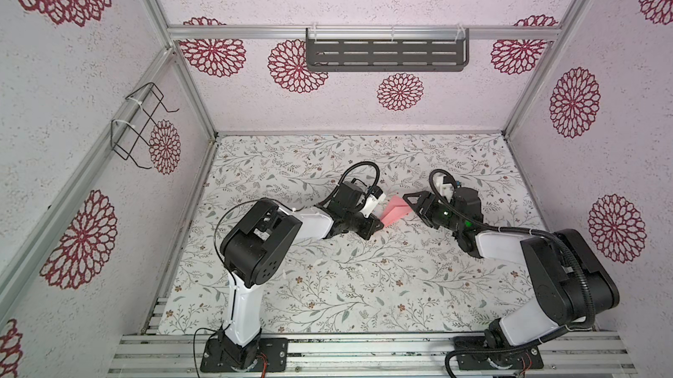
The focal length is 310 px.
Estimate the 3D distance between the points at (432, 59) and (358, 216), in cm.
52.8
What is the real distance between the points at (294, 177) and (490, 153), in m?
0.73
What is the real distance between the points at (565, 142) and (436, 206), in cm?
49.5
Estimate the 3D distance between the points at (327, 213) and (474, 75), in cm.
74.4
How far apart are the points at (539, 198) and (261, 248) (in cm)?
100.0
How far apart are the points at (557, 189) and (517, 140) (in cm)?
29.3
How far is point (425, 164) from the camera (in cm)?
114.8
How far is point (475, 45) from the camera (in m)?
1.01
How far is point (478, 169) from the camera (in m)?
1.13
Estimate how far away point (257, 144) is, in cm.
121.0
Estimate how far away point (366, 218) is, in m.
0.88
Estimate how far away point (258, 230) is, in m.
0.58
